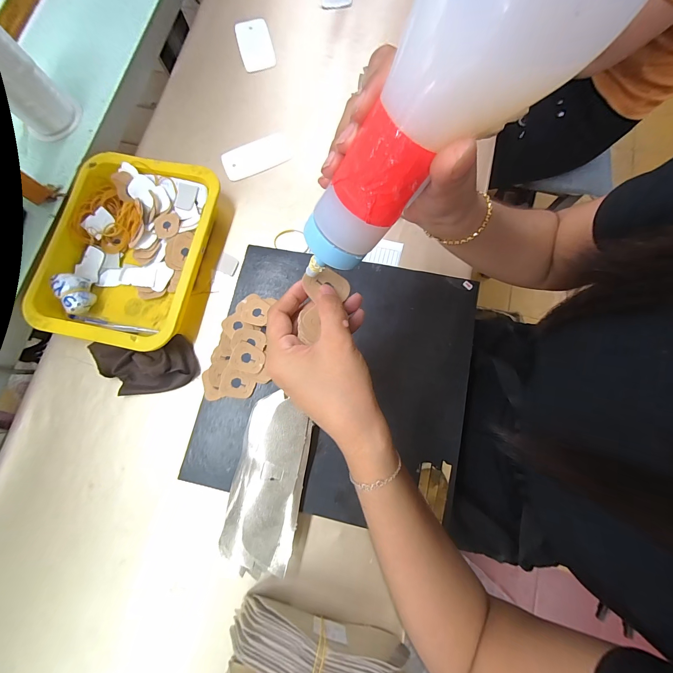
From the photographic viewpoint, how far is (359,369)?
208 mm

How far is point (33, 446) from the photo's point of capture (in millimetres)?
380

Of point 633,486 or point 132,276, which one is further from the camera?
point 132,276

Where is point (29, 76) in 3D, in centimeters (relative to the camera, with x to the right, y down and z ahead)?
(-39.3, -33.1, 39.1)

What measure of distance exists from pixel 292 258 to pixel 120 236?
24.5cm

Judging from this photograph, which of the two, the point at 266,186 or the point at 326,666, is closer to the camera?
the point at 326,666

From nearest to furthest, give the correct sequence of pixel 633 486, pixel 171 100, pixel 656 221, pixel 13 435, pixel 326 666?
pixel 633 486, pixel 656 221, pixel 326 666, pixel 13 435, pixel 171 100

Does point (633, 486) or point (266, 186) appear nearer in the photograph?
point (633, 486)

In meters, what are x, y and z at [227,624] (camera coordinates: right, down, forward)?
(-0.119, 0.314, 0.334)

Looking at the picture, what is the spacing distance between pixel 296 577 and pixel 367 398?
10.76 inches

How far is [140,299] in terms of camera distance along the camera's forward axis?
411mm

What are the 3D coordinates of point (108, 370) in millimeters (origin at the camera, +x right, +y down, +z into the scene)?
(-292, 43, 391)

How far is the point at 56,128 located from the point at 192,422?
46.6cm

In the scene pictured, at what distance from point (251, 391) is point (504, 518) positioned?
0.334 m

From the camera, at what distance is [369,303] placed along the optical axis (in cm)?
38.5

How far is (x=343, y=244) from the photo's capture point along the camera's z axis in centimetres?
18.7

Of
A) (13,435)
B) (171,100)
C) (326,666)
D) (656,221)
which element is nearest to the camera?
(656,221)

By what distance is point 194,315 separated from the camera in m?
0.410

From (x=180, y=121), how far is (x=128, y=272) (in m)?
0.263

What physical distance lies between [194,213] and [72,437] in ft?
1.077

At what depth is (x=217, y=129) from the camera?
473 millimetres

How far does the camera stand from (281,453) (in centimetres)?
32.4

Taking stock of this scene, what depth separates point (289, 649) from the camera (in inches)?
11.36
